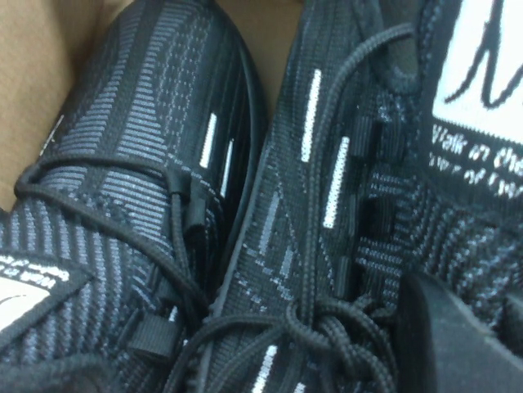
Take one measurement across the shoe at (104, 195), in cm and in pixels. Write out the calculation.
Actual size ≈ 7.5 cm
Endpoints: (33, 165), (226, 247)
Size in pixels = sqrt((226 - 33)^2 + (247 - 165)^2) = 210 px
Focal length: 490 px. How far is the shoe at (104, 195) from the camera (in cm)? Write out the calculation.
Depth = focal length * actual size / size in pixels = 490 * 7.5 / 210 = 17.5 cm
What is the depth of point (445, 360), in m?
0.07
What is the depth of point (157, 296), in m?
0.15
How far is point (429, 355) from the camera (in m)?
0.07
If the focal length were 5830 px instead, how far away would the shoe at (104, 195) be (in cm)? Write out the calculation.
Depth = focal length * actual size / size in pixels = 5830 * 7.5 / 210 = 208.2 cm
